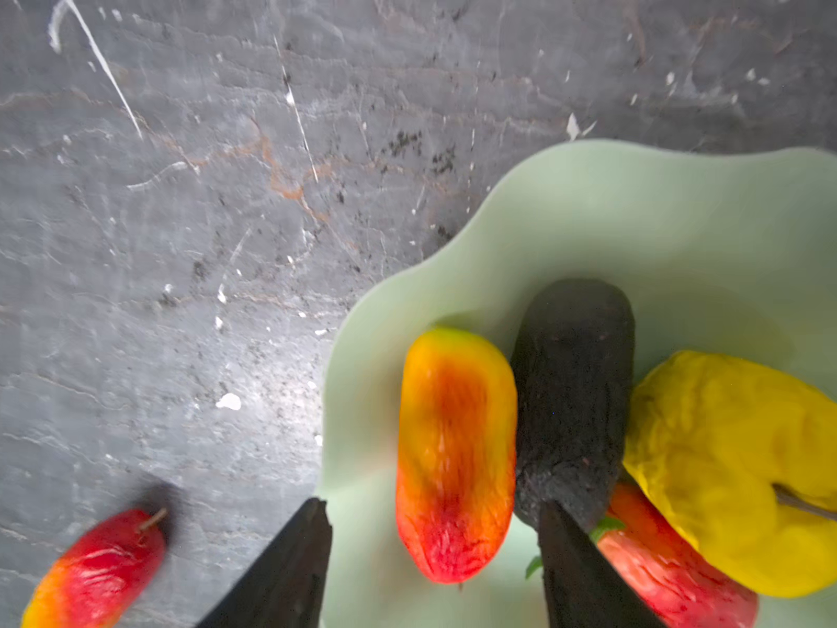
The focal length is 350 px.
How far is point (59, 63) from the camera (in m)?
0.17
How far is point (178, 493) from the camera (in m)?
0.19
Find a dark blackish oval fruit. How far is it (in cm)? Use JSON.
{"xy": [571, 362], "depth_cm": 12.0}
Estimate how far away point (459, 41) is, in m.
0.15
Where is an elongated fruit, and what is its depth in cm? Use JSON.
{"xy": [460, 393], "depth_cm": 10.9}
